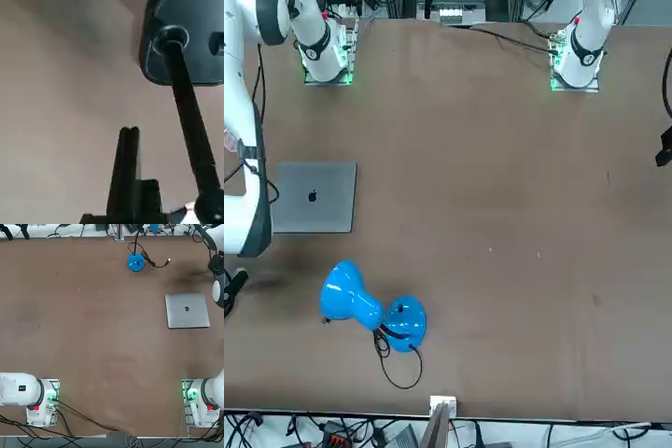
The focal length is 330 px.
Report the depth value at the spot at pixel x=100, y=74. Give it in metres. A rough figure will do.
0.38 metres
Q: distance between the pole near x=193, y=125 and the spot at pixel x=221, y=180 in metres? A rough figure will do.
0.41 metres
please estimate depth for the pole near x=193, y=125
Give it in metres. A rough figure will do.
0.25 metres
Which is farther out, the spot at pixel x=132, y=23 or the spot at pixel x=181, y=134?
the spot at pixel x=181, y=134
